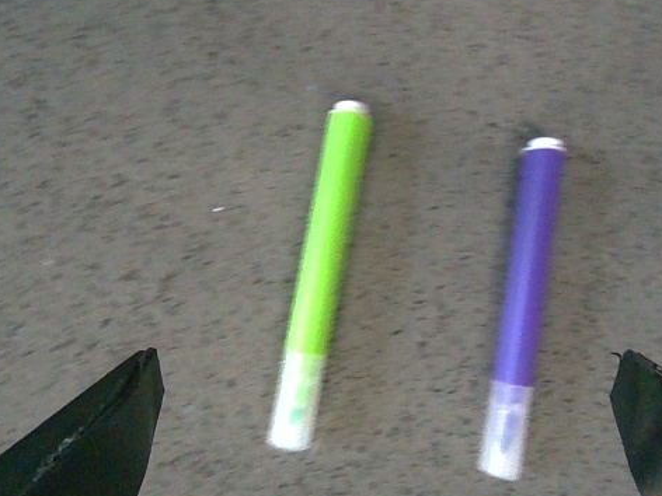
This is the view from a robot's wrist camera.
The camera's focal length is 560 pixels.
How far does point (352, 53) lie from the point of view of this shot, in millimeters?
227 mm.
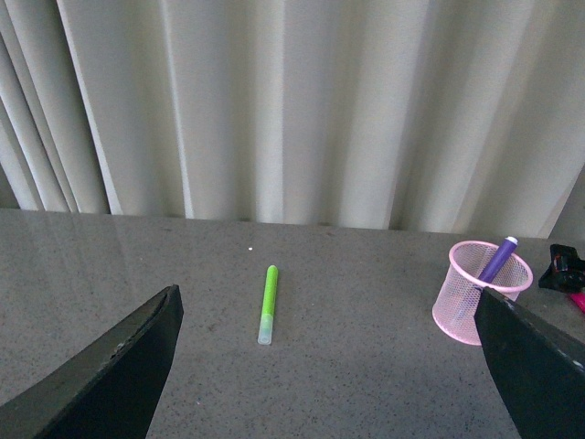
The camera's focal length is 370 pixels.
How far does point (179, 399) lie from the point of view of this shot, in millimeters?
361 mm.
